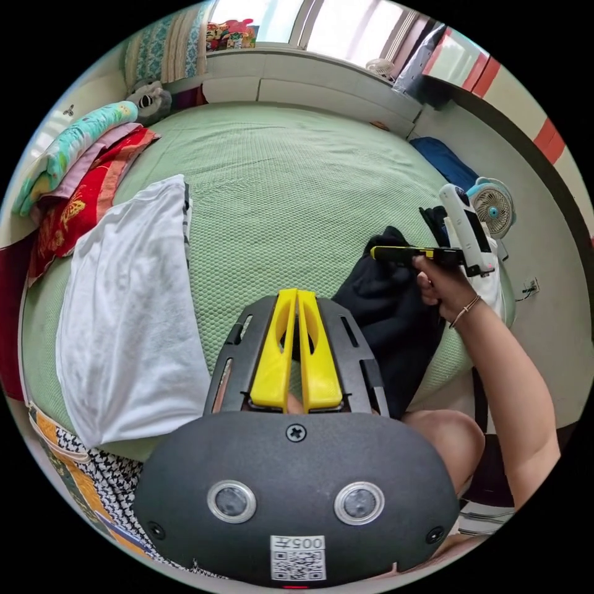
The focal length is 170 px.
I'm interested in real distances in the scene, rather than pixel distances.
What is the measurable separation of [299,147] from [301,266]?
18.98 inches

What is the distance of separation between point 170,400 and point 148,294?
13.9cm

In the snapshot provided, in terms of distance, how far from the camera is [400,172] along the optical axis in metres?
0.54

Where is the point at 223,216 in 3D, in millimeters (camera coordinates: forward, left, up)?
(287, 141, 161)

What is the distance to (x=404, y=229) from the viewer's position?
15.31 inches

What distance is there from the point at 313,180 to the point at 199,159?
344mm

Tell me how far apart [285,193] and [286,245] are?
0.467 feet

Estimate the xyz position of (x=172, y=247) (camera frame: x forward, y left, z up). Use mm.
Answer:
(184, 164, 71)

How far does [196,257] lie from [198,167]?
0.32 metres

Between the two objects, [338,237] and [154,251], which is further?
[338,237]

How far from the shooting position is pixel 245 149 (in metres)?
0.39

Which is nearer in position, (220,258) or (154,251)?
(154,251)

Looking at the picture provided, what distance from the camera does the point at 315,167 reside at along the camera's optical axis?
40.2cm

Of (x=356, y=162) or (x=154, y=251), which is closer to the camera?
(x=154, y=251)

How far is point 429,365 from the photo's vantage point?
11.28 inches

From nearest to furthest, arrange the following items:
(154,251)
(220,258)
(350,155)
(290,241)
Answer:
1. (154,251)
2. (220,258)
3. (290,241)
4. (350,155)

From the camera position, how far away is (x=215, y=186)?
311 mm

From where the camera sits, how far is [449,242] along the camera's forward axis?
0.35 m

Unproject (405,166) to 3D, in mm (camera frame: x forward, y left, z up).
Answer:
(595, -521, 657)

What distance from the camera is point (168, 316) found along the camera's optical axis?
17.8 cm

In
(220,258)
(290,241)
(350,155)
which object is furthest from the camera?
(350,155)

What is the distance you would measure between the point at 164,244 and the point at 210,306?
111mm

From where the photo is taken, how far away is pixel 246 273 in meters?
0.26
